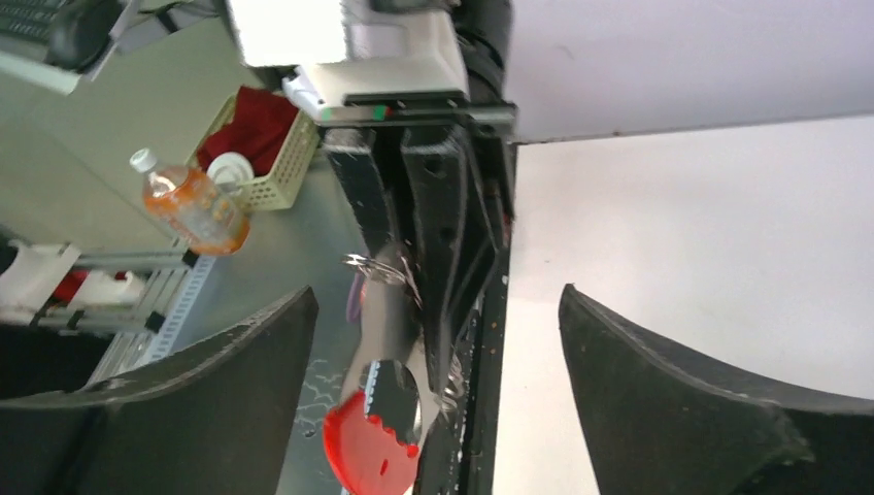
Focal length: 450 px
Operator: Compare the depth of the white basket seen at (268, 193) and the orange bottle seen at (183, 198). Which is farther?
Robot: The white basket, it's more distant.
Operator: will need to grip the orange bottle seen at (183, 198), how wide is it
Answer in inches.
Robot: Approximately 3.6 inches.
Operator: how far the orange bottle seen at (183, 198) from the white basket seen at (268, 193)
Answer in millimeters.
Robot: I get 134 millimeters.
